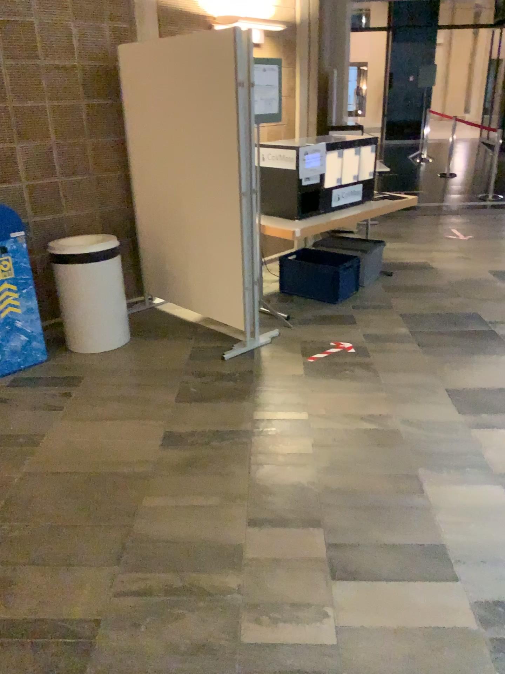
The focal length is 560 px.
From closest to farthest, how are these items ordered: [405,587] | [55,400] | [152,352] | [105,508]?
[405,587]
[105,508]
[55,400]
[152,352]

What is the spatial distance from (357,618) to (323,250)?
11.5ft

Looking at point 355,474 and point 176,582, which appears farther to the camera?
point 355,474

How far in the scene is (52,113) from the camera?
384 centimetres

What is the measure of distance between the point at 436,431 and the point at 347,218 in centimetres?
216

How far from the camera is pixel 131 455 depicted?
8.83 ft

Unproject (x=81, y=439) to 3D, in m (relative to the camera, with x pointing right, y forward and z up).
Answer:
(-0.86, 2.83, -0.56)

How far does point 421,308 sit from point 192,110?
2293mm

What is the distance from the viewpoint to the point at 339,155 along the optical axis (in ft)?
14.5

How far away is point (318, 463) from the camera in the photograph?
8.51ft

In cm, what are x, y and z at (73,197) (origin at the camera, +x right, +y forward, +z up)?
(-131, 412, 97)

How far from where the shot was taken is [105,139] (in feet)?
13.6

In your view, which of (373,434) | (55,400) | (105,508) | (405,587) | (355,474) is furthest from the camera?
(55,400)

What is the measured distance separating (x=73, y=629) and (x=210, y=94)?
2841 millimetres

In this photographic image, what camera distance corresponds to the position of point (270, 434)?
2.84 metres

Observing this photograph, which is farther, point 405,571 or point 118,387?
point 118,387

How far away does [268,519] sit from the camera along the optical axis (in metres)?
2.25

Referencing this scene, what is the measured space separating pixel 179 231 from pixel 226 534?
237 centimetres

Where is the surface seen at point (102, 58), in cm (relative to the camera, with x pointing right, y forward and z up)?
(-106, 396, 193)

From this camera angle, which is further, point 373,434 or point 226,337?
point 226,337

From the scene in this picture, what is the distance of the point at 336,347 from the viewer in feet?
12.3

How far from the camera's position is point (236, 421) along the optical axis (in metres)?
2.96

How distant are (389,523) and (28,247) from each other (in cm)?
304
